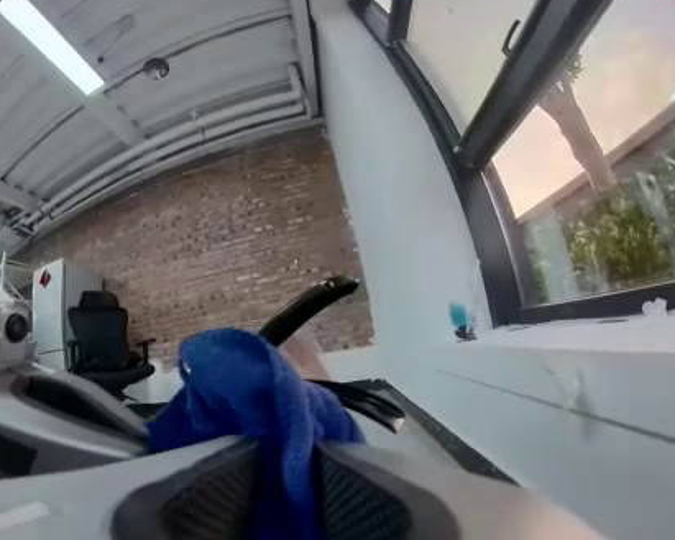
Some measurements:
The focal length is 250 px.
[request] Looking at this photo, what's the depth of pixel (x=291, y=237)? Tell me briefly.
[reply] 2.1 m from the camera.
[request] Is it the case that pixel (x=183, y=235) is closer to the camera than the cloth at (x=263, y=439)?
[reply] no
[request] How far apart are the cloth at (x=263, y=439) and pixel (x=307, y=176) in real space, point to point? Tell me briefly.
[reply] Around 2.4 m, point to point.
